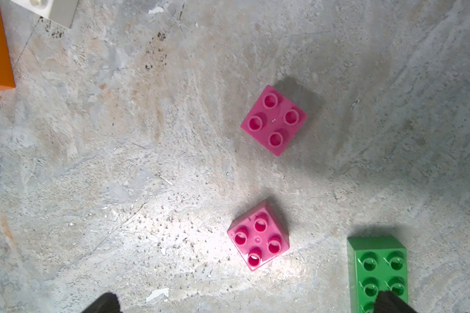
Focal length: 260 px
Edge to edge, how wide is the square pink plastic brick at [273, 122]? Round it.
0.03 metres
